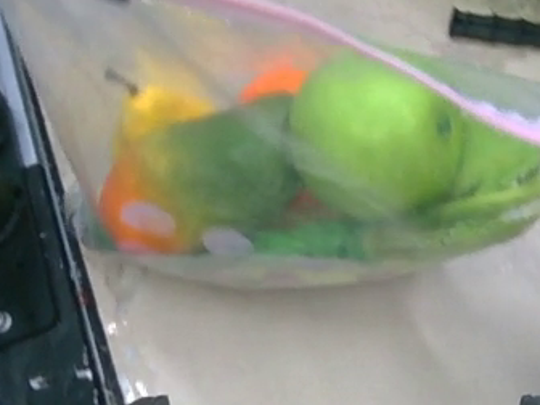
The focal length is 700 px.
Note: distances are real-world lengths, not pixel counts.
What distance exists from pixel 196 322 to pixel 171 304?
22 mm

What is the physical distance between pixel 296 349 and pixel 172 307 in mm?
90

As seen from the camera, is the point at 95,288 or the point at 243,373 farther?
the point at 95,288

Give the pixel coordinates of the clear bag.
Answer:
(190,49)

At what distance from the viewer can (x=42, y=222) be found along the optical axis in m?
0.520

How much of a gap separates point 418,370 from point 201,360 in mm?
141

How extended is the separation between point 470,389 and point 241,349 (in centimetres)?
14.8

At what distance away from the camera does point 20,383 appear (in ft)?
1.538

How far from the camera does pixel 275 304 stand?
464mm

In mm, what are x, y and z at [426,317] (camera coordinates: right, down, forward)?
(102, 75, 441)

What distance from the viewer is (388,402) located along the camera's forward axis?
42.3 centimetres

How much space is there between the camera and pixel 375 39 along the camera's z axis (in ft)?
1.788

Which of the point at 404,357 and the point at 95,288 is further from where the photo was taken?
the point at 95,288

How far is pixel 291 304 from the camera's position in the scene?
0.462 meters

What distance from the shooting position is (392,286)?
17.88 inches

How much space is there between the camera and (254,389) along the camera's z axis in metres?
0.443

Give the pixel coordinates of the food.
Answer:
(302, 161)

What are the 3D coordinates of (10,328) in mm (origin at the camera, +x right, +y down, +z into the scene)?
(-171, 84, 481)
